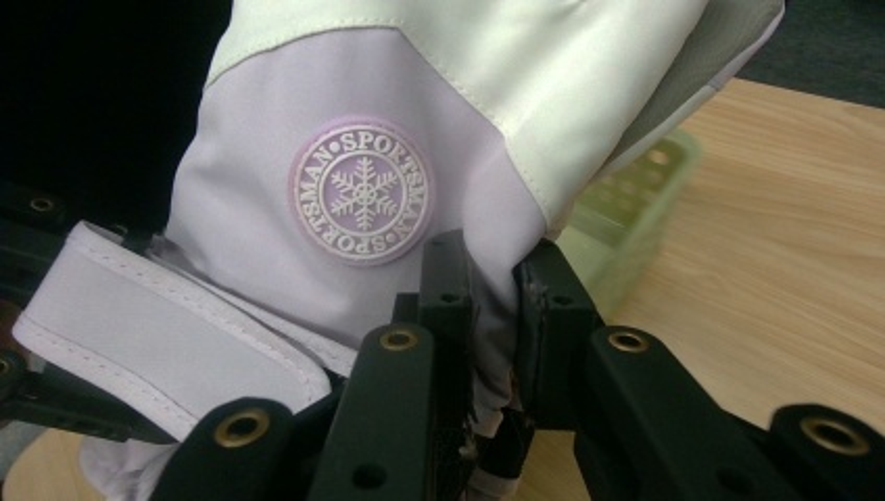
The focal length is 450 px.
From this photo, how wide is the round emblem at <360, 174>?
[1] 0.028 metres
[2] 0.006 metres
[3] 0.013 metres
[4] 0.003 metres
1
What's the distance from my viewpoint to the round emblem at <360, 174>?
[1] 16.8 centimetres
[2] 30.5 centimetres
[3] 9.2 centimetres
3
